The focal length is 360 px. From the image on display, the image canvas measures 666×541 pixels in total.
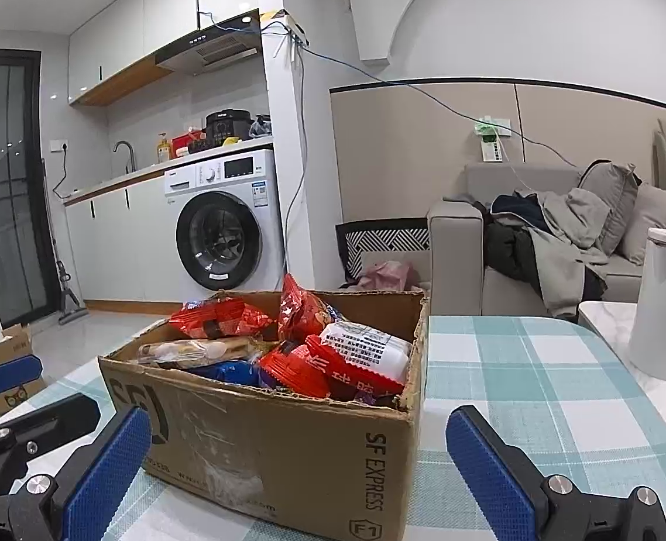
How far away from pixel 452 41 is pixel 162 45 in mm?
2245

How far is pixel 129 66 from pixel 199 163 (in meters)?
1.58

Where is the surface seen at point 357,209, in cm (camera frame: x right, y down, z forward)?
(18.9, -46.0, 266.8)

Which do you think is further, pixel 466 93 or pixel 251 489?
pixel 466 93

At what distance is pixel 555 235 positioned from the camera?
4.829 feet

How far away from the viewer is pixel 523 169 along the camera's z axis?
2113mm

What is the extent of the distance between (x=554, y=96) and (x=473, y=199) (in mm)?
1160

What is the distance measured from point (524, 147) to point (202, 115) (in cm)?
259.5

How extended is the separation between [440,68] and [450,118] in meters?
0.43

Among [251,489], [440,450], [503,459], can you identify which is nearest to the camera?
[503,459]

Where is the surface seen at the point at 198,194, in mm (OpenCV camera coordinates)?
(-760, -452, 1938)

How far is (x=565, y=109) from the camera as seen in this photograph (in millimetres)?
2089

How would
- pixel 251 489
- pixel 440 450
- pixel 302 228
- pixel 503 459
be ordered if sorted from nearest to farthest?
1. pixel 503 459
2. pixel 251 489
3. pixel 440 450
4. pixel 302 228

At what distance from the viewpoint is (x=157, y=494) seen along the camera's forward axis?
21.4 centimetres

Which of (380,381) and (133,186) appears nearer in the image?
(380,381)

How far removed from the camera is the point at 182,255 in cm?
201.2

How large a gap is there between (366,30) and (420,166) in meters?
1.19

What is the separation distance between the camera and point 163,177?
6.895ft

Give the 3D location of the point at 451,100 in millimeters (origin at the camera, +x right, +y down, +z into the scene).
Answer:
(882, -1256, 2327)

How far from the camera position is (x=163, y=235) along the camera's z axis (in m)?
2.22

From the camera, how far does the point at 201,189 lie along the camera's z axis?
1932 mm

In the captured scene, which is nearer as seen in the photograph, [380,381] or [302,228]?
[380,381]

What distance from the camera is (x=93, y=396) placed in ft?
1.15
